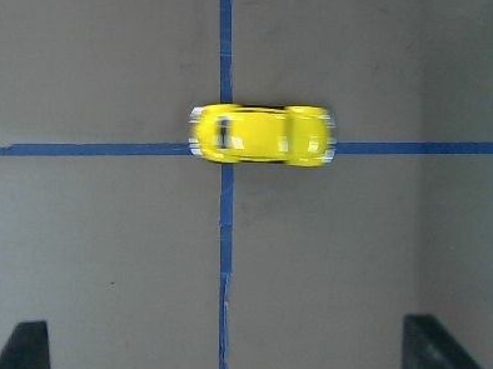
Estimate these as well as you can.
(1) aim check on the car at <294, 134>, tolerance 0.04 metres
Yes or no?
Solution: No
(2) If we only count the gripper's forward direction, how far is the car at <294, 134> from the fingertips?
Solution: 288 millimetres
